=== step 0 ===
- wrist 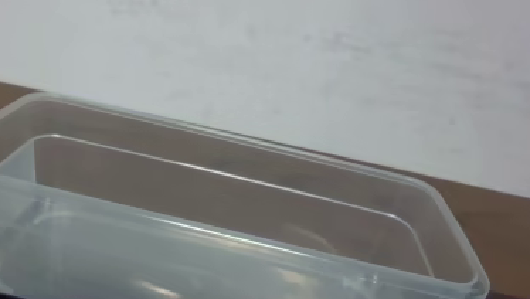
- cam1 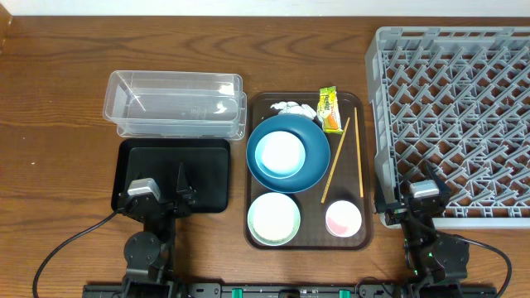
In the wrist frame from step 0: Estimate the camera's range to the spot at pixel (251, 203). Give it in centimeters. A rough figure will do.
38
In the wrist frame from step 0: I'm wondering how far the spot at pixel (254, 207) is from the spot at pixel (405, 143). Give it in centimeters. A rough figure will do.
31
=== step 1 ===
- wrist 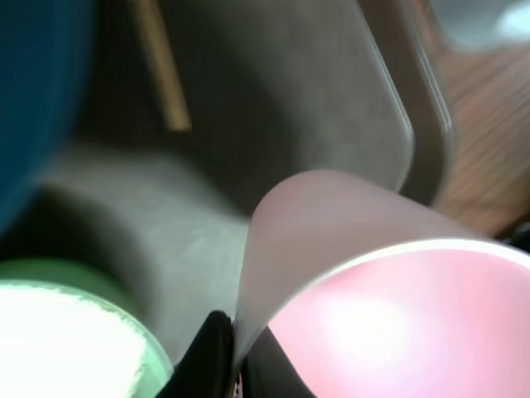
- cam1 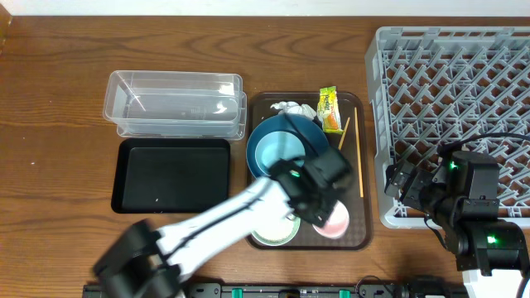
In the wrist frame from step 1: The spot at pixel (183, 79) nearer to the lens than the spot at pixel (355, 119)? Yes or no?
Yes
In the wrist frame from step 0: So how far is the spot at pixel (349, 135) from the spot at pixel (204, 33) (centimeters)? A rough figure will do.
23
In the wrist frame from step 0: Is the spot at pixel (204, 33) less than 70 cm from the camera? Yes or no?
Yes
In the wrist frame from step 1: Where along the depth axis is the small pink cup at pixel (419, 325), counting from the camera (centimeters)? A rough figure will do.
13
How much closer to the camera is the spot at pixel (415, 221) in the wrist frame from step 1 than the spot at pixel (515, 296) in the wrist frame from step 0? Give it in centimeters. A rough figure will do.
33
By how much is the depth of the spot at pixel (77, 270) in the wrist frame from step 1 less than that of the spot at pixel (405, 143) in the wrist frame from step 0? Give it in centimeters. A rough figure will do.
47
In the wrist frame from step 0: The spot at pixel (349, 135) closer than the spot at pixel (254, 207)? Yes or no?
No
